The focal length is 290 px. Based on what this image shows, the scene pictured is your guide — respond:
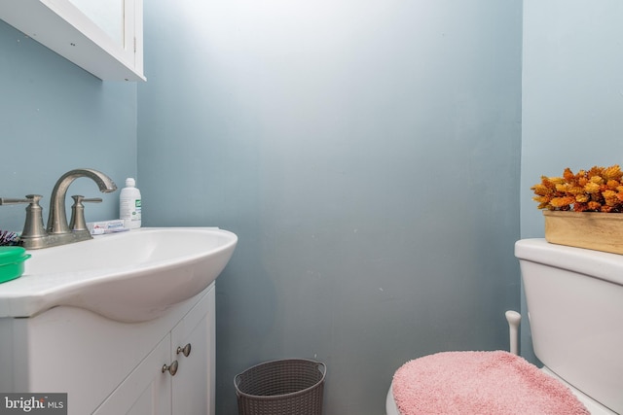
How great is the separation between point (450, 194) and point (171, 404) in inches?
45.9

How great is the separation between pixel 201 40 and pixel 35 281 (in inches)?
41.4

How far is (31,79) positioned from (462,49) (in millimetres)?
1447

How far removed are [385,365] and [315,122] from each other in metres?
1.04

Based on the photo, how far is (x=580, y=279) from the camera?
72cm

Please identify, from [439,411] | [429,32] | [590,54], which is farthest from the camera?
[429,32]

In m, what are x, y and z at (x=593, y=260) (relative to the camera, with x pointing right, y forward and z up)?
(0.68, 0.68, -0.13)

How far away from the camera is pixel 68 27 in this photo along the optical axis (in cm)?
65

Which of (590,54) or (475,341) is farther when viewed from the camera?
(475,341)

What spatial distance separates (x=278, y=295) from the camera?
1.15 metres

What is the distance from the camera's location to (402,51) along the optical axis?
45.9 inches

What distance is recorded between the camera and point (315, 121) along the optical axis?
3.77ft

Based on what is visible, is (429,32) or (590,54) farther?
(429,32)

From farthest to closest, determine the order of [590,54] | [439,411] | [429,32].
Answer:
[429,32], [590,54], [439,411]

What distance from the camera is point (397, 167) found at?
118 centimetres

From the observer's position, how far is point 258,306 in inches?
45.3

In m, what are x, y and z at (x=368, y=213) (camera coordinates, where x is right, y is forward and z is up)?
(0.23, 1.17, -0.02)

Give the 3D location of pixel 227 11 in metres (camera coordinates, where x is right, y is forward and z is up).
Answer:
(-0.33, 1.10, 0.76)

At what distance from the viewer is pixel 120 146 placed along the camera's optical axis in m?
1.02

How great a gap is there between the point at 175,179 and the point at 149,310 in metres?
0.74

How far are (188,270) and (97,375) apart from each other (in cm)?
19

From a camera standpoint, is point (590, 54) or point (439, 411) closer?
point (439, 411)

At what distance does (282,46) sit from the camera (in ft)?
3.69
